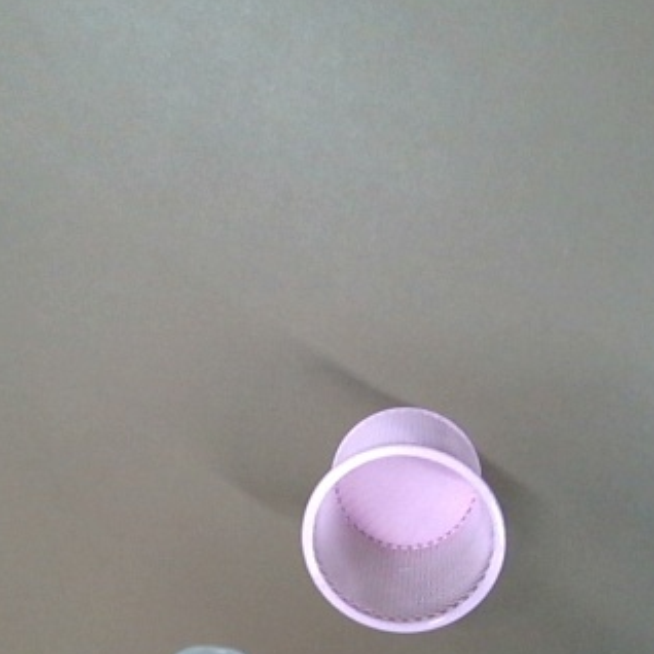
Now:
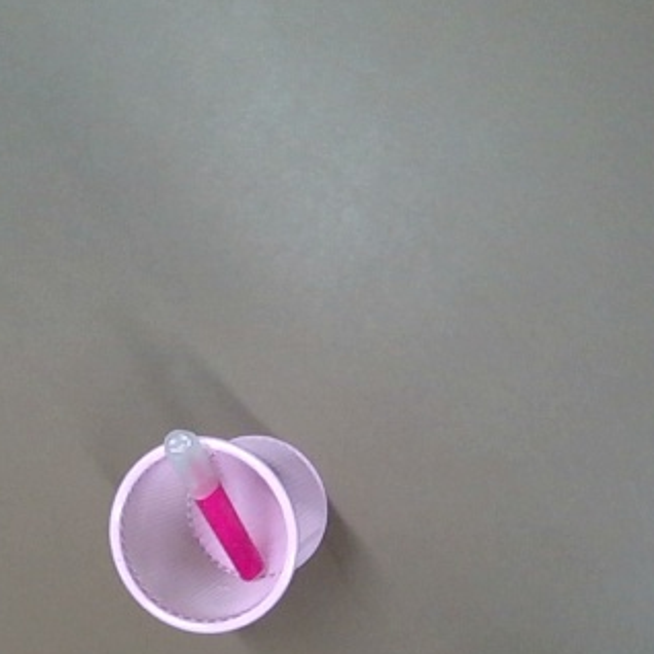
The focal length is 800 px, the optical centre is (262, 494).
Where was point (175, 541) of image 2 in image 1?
[344, 540]
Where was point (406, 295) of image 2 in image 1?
[513, 229]
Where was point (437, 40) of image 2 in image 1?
out of view
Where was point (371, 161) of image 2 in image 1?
[443, 96]
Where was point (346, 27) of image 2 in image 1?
out of view
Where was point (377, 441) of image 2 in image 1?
[515, 384]
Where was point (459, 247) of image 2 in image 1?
[559, 165]
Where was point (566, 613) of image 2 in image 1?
out of view
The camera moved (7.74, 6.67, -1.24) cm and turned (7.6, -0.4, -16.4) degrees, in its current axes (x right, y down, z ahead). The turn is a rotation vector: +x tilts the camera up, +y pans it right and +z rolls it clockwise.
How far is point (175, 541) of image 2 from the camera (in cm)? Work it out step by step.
Same point in image 1: (344, 540)
Lens distortion: small
Corrected for the turn = (344, 540) rotated by (-7.6, 0.4, 16.4) degrees = (319, 669)
Parallax in x = 319 - 175 = 144 px
Pixels from centre = 319 - 262 = 57 px
Depth = (focal length * move right - pixels from centre * move ahead) / parallax = (800 * 7.74 - 57 * (-1.24)) / 144 = (6192 - (-70.68)) / 144 = 6262.68 / 144 = 43.5 cm
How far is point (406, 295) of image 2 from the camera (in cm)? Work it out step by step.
Same point in image 1: (513, 229)
Lens distortion: small
Corrected for the turn = (513, 229) rotated by (-7.6, 0.4, 16.4) degrees = (560, 420)
Parallax in x = 560 - 406 = 154 px
Pixels from centre = 560 - 262 = 298 px
Depth = (focal length * move right - pixels from centre * move ahead) / parallax = (800 * 7.74 - 298 * (-1.24)) / 154 = (6192 - (-369.52)) / 154 = 6561.52 / 154 = 42.6 cm
